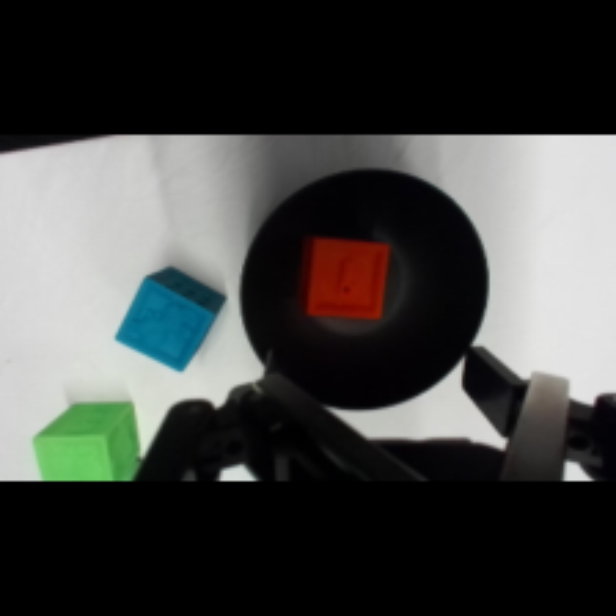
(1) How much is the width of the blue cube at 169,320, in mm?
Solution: 55
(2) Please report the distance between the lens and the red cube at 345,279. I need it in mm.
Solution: 231
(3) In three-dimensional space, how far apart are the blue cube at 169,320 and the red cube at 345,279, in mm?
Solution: 132
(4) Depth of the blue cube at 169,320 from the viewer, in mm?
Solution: 245
